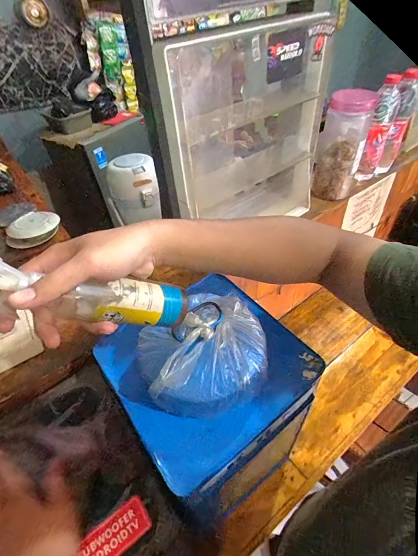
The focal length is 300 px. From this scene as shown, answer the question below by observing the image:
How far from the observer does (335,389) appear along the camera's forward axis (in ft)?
2.31

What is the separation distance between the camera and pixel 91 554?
1.049 ft

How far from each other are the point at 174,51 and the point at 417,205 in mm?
876

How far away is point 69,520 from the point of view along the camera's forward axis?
1.058ft

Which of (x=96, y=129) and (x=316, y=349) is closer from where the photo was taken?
(x=316, y=349)

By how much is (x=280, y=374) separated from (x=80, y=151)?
5.724ft

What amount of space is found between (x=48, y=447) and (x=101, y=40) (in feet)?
7.67

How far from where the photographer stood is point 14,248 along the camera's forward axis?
3.889 feet

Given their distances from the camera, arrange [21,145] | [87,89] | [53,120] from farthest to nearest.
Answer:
[21,145]
[87,89]
[53,120]

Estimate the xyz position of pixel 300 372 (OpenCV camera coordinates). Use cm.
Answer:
(11.7, 12.1, 38.4)

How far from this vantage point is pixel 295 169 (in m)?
0.60

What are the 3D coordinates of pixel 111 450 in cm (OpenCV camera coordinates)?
(-12.1, 21.4, 37.5)

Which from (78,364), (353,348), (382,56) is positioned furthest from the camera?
(353,348)

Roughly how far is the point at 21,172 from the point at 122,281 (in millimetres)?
1823

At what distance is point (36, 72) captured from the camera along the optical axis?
1965 millimetres

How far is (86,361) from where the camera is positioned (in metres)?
0.47

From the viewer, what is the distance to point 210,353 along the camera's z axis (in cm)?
34.7

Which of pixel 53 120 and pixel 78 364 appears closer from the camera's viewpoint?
pixel 78 364

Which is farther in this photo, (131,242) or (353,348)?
(353,348)

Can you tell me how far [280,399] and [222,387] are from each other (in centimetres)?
8.2

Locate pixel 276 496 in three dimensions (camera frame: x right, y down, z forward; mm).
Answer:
(126, 406, 561)

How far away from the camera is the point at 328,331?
0.81m

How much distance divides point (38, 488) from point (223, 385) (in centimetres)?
24.4
